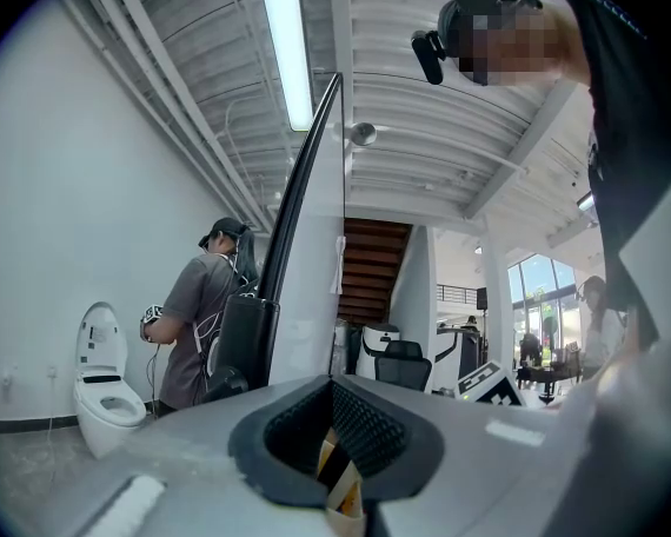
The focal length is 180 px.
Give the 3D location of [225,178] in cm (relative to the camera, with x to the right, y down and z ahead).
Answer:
(-119.3, -102.2, 166.4)

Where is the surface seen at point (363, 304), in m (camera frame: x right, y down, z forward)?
(0.530, 0.679, 3.315)

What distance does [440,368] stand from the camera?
1.749m

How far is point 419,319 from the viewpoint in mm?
2039

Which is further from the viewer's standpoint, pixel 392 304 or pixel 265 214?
pixel 392 304

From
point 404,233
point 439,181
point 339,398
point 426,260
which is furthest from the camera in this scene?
point 404,233

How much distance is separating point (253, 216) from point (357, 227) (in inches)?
58.70

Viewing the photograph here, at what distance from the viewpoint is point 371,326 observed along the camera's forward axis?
2503mm

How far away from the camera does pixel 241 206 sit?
2098mm

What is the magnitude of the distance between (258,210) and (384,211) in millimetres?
1631

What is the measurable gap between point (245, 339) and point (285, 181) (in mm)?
2451

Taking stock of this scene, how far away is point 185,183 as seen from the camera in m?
1.454

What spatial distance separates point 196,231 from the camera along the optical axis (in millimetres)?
1714

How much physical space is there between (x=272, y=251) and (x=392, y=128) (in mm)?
1605

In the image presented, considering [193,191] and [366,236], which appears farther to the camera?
[366,236]

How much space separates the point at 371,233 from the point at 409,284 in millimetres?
939

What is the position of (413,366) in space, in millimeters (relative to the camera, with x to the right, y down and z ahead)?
(695, 843, 1357)

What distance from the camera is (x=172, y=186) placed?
1312 millimetres

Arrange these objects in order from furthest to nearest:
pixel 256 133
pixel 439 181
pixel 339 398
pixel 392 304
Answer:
pixel 392 304
pixel 439 181
pixel 256 133
pixel 339 398

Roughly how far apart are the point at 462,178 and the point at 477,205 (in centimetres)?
41.2

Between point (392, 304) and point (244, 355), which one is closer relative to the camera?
point (244, 355)

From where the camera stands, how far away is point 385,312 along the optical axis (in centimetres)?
328.9

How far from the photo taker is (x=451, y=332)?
189.0 cm
